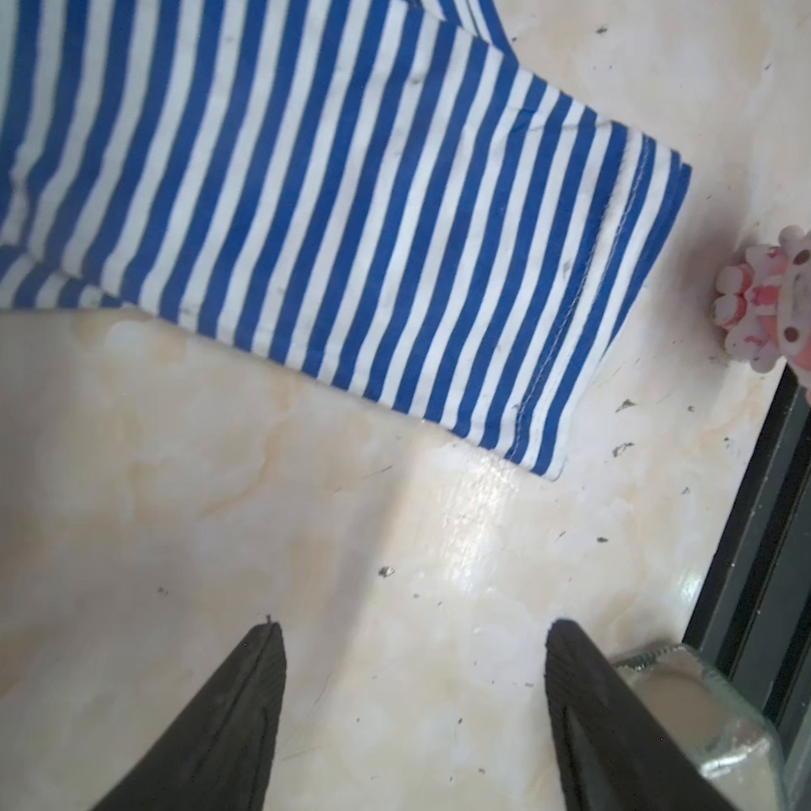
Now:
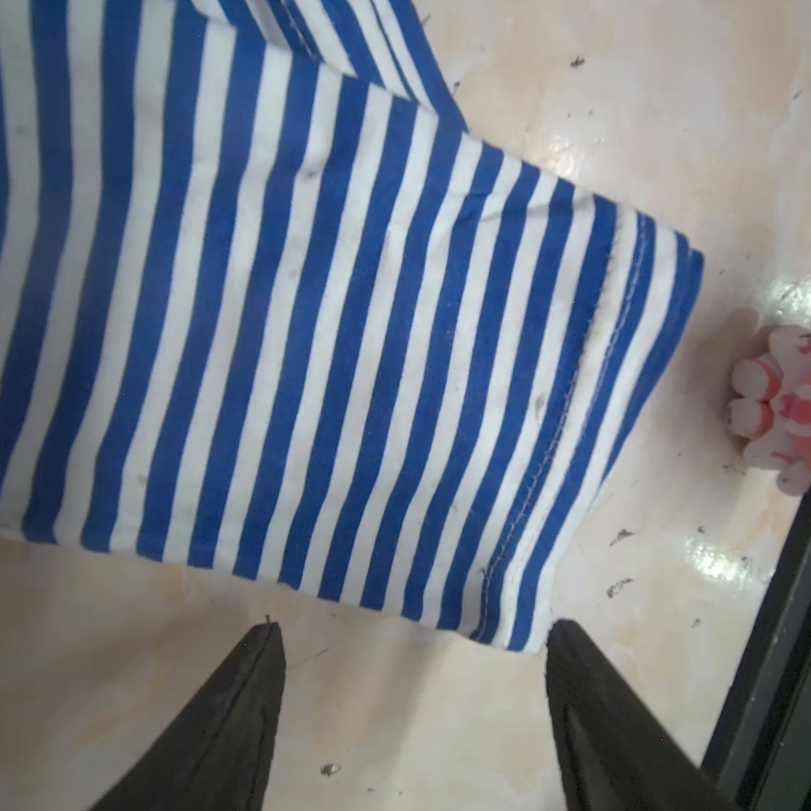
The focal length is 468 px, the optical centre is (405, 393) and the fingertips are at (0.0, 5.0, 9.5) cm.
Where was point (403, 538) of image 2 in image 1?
[459, 368]
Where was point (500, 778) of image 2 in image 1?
[520, 605]
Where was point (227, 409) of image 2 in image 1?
[344, 247]
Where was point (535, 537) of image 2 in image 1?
[558, 380]
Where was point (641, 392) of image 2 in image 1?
[643, 264]
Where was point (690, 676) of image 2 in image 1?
[680, 538]
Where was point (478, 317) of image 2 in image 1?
[524, 199]
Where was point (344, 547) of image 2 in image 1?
[414, 371]
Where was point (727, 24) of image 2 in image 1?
[714, 10]
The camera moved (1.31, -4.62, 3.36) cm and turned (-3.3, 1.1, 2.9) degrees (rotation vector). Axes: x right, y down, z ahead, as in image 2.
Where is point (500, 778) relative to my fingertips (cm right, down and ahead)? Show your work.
In image 1: (520, 605)
Lens distortion: small
Corrected for the turn = (520, 605) rotated by (3.3, -1.1, -2.9) degrees = (518, 567)
Parallax in y = 567 - 778 = -211 px
Pixels from centre = 567 - 393 = 174 px
Depth = (focal length * move down - pixels from centre * move ahead) / parallax = (468 * (-4.62) - 174 * 3.36) / (-211) = (-2162.16 - 584.64) / (-211) = -2746.8 / (-211) = 13.0 cm
Right of the camera: about 2.6 cm
Down from the camera: about 10.1 cm
From the fingertips = (right, down, depth) - fingertips = (2.6, 10.1, 13.0) - (0.0, 5.0, 9.5) = (2.6, 5.1, 3.5) cm
Is that point where the fingertips would close? no
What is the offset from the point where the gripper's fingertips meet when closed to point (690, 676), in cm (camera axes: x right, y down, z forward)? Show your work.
In image 1: (680, 538)
Lens distortion: small
Corrected for the turn = (680, 538) rotated by (3.3, -1.1, -2.9) degrees = (670, 494)
Parallax in y = 494 - 676 = -182 px
Pixels from centre = 494 - 393 = 101 px
Depth = (focal length * move down - pixels from centre * move ahead) / parallax = (468 * (-4.62) - 101 * 3.36) / (-182) = (-2162.16 - 339.36) / (-182) = -2501.52 / (-182) = 13.7 cm
Right of the camera: about 8.3 cm
Down from the camera: about 7.8 cm
From the fingertips = (right, down, depth) - fingertips = (8.3, 7.8, 13.7) - (0.0, 5.0, 9.5) = (8.3, 2.8, 4.2) cm
Is that point where the fingertips would close? no
